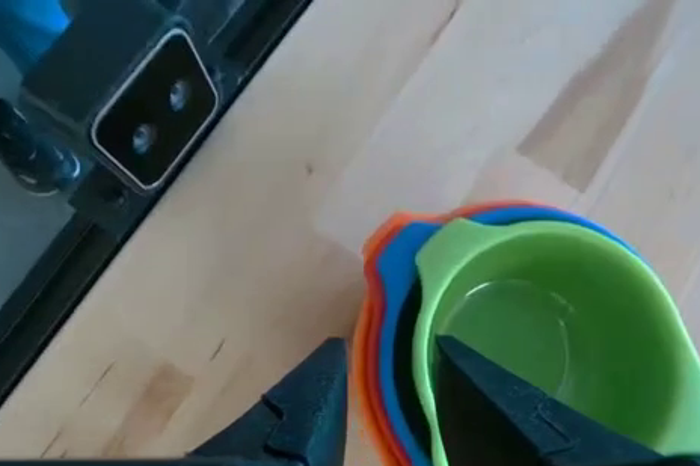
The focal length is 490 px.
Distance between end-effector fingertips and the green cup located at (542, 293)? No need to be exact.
6 cm away.

